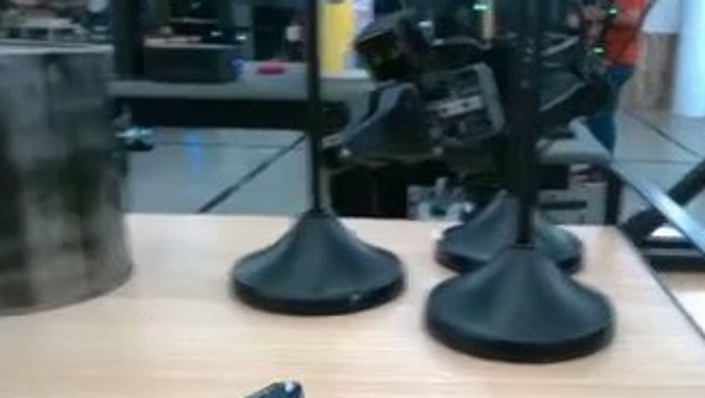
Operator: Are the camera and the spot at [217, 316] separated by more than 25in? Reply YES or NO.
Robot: NO
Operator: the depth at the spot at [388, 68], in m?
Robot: 0.608m
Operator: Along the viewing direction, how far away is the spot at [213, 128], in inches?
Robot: 46.9in
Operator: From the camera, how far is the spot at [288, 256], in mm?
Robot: 271mm
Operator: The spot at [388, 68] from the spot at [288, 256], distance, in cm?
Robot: 36.5cm
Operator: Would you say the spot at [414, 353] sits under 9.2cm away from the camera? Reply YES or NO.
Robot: NO
